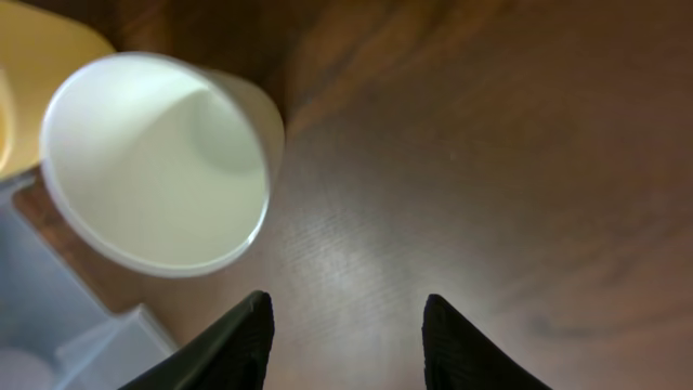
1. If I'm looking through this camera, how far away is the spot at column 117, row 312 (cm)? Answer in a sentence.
The estimated depth of the spot at column 117, row 312 from the camera is 24.1 cm.
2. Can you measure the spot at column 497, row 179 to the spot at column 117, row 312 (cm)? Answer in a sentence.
The actual distance between the spot at column 497, row 179 and the spot at column 117, row 312 is close to 26.4 cm.
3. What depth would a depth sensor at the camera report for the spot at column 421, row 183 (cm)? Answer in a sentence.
The estimated depth of the spot at column 421, row 183 from the camera is 20.2 cm.
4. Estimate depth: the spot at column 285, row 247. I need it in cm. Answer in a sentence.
In this image, the depth of the spot at column 285, row 247 is roughly 21.9 cm.
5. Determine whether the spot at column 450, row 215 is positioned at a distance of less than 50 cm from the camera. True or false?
true
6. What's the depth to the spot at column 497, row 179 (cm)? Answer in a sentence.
The distance between the lens and the spot at column 497, row 179 is 19.9 cm.
